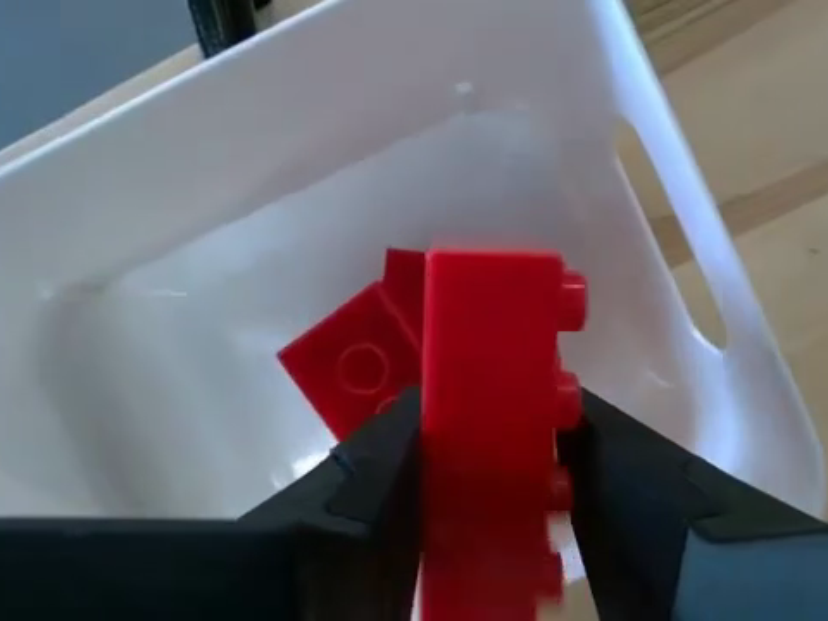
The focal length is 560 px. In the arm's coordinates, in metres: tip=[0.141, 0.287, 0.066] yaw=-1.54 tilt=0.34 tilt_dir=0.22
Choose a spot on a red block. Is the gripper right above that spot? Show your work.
Red block: at (489, 397)
Spot straight below the gripper: (502, 413)
Error right in the picture ≈ -0.002 m
Error up in the picture ≈ 0.007 m
Picture right, in the arm's axes = (cos(yaw), sin(yaw)) = (cos(-1.54), sin(-1.54)) = (0.031, -1.000)
Picture up, in the arm's axes = (-sin(yaw), cos(yaw)) = (1.000, 0.031)
Move = error right × picture right + error up × picture up = -0.002 × (0.031, -1.000) + 0.007 × (1.000, 0.031) = (0.007, 0.002) m
Target = tip + move = (0.141, 0.287) + (0.007, 0.002) = (0.148, 0.289) m
Length of the move = √(0.007² + 0.002²) = 0.007 m
Lined up (within 0.02 m)? 0.007 < 0.02, so yes
